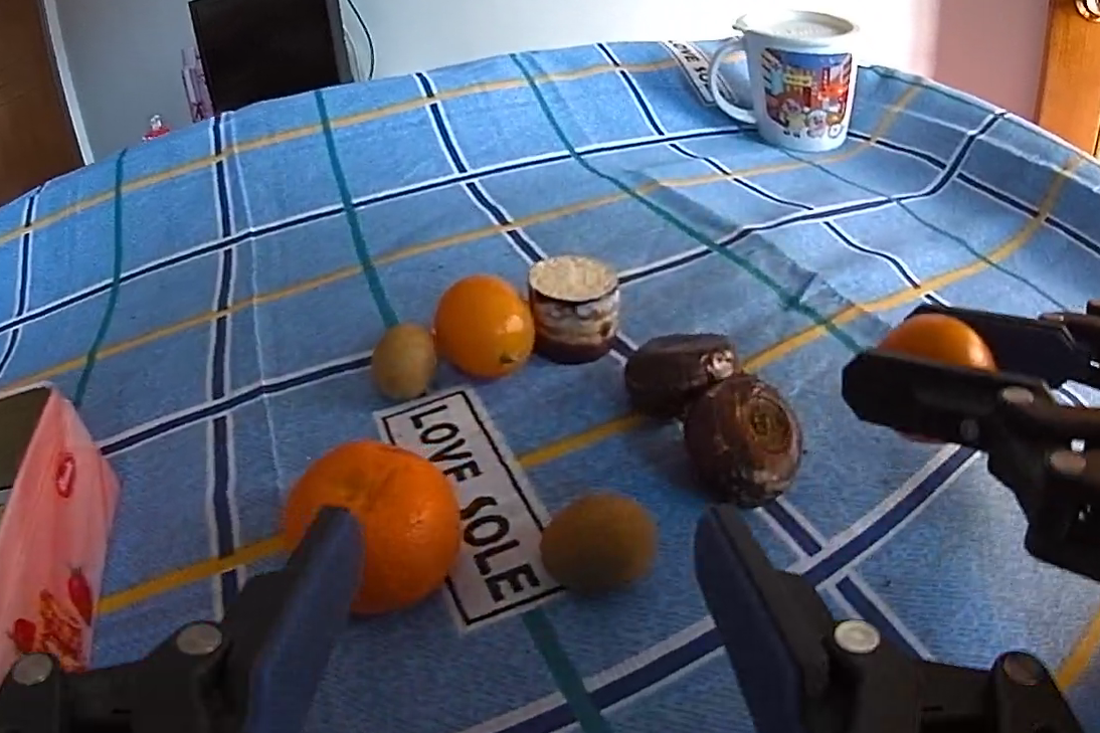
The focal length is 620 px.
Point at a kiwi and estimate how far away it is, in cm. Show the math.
Pixel: (596, 543)
Edges: (542, 561), (654, 524)
Size in the image = sqrt((654 - 542)^2 + (561 - 524)^2) = 118 px
True size: about 3.0 cm
Distance from the camera = focal length * true size / size in the image = 620 * 3.0 / 118 = 15.8 cm
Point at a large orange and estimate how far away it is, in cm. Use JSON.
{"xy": [401, 498], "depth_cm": 14.3}
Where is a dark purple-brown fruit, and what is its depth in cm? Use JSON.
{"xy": [742, 430], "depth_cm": 16.3}
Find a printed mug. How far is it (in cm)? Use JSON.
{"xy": [797, 53], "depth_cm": 36.2}
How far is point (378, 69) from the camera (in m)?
1.589
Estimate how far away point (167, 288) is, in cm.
30.7
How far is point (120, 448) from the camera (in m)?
0.205
